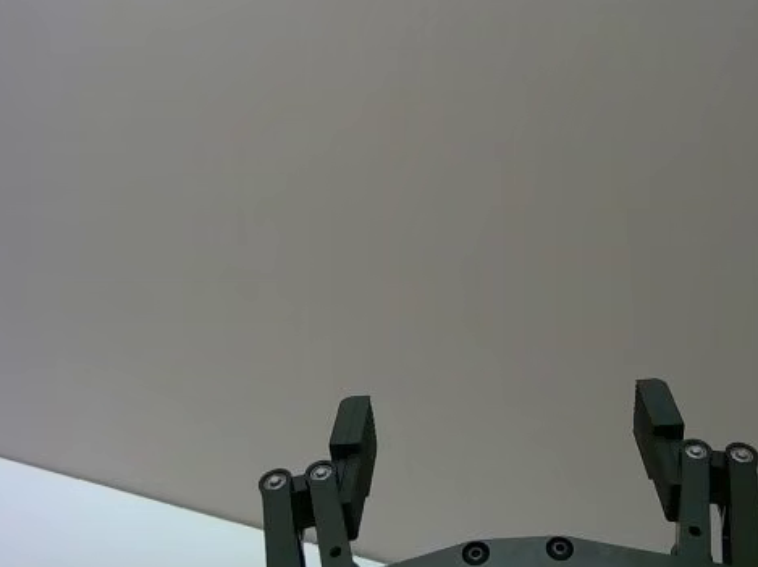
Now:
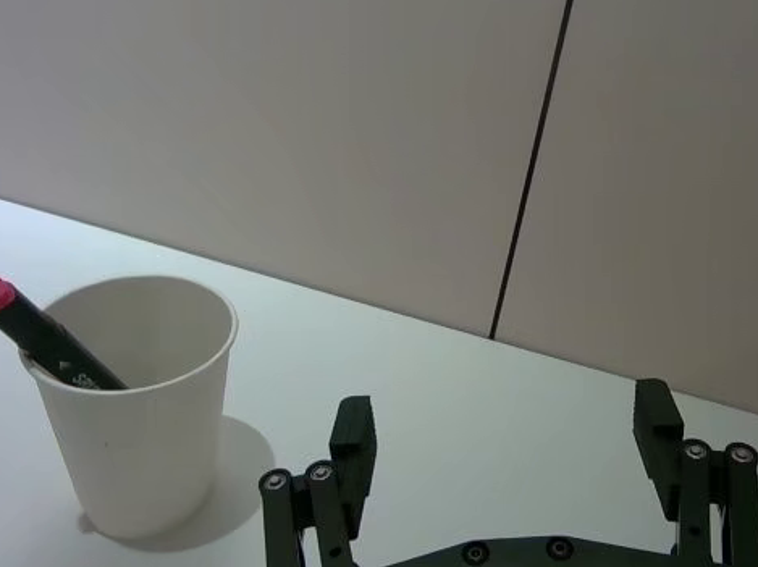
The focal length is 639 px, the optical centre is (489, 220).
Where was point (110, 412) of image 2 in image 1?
out of view
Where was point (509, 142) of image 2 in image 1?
out of view
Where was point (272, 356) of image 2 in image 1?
out of view
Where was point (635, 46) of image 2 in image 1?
out of view
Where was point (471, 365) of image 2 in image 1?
out of view
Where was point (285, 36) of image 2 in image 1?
[527, 277]
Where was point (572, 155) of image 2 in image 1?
out of view
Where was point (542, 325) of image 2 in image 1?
out of view
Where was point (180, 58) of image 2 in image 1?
[388, 316]
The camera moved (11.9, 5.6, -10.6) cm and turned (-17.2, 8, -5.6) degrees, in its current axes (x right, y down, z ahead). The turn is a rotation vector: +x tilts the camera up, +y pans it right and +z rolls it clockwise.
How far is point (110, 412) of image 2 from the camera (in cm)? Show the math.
Match in image 1: out of view, so can't triangulate
Depth ≈ 26.2 cm
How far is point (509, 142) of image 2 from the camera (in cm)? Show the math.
Match in image 1: out of view, so can't triangulate
Depth ≈ 44.8 cm
